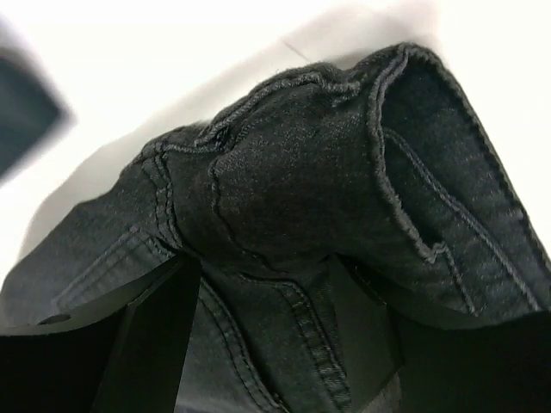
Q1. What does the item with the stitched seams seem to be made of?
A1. It looks like dark denim fabric.

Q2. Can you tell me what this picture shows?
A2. A crumpled dark garment with stitched seams lies on a white surface, with dark gripper fingers reaching in at the bottom edge.

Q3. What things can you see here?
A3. A dark crumpled garment, a pale surface, dark gripper fingers and a blurry dark shape at the left edge.

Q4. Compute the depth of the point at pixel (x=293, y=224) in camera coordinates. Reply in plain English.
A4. Roughly 12.4 centimetres from the viewpoint.

